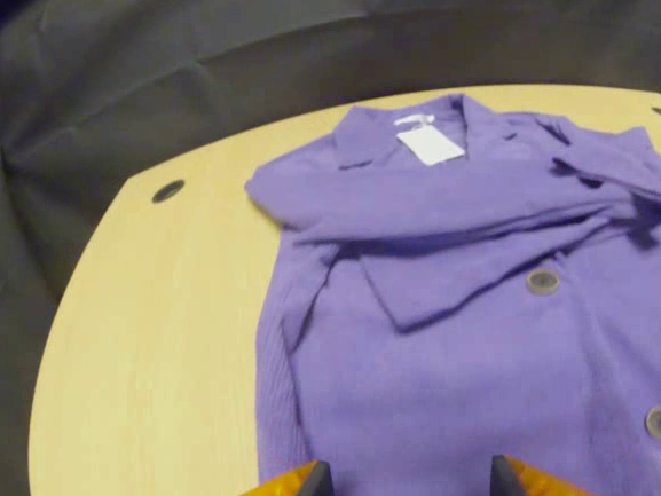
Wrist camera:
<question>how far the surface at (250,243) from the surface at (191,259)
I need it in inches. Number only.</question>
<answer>2.8</answer>
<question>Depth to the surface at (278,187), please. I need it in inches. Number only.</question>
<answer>14.9</answer>
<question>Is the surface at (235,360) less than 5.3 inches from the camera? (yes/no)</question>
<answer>No.</answer>
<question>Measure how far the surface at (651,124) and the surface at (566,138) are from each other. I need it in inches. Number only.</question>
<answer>10.4</answer>
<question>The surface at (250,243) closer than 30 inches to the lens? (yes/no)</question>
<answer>Yes.</answer>
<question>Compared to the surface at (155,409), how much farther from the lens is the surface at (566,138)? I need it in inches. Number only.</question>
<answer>4.2</answer>
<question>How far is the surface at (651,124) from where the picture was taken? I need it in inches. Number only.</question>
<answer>15.7</answer>
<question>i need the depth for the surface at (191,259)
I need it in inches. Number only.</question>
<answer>14.4</answer>
